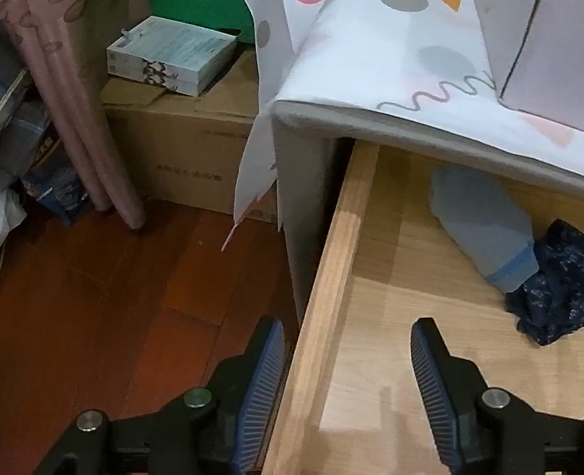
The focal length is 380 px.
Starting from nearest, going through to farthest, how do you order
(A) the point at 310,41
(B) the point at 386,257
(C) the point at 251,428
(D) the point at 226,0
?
(C) the point at 251,428 < (A) the point at 310,41 < (B) the point at 386,257 < (D) the point at 226,0

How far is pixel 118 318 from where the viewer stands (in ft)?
1.94

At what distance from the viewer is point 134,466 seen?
2.74 inches

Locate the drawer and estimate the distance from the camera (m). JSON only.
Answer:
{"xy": [309, 341], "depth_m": 0.169}

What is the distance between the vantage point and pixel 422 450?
201 millimetres

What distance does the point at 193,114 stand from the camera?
1.585ft

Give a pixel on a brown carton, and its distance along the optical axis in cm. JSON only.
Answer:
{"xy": [181, 145], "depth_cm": 53.5}

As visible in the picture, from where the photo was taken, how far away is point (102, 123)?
0.44 metres

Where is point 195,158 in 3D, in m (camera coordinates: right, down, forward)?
(-0.151, -0.119, 0.556)

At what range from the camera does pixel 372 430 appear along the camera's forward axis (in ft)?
0.69

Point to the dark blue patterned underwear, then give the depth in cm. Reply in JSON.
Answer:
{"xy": [565, 289], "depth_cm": 21.3}

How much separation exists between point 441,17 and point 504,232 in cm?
15.0

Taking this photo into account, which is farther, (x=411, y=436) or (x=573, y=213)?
(x=573, y=213)

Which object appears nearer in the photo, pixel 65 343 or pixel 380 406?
pixel 380 406

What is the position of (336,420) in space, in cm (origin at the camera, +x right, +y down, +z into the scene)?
(2.5, 11.5, 21.5)

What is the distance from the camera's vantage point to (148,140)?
543mm

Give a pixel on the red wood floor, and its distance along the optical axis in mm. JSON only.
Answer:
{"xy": [95, 292], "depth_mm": 617}

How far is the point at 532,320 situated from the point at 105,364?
607 mm

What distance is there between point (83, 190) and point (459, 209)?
2.242 ft

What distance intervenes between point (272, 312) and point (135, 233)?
1.001 feet

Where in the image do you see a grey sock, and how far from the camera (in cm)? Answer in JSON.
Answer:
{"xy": [480, 225], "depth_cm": 23.5}

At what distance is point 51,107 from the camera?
439 mm
